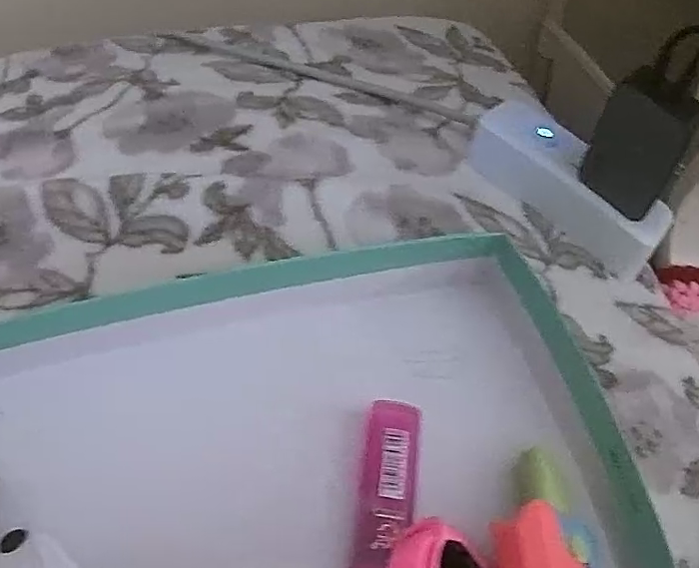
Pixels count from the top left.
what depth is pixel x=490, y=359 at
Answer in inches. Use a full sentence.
The camera is separated from pixel x=490, y=359 by 10.0 inches.
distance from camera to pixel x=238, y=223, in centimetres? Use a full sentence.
Along the camera's viewing axis, pixel x=238, y=223 is 28.6 centimetres out.
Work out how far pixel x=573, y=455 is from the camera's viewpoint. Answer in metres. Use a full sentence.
Seen from the camera, pixel x=573, y=455 lies at a depth of 0.230 metres.
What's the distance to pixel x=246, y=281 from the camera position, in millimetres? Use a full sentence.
From where the picture was taken, pixel x=246, y=281 is about 234 millimetres away.
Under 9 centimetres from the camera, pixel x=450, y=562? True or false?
False
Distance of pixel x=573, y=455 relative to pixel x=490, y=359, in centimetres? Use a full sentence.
The real-world distance between pixel x=490, y=359 and pixel x=573, y=455 is approximately 5.2 centimetres.
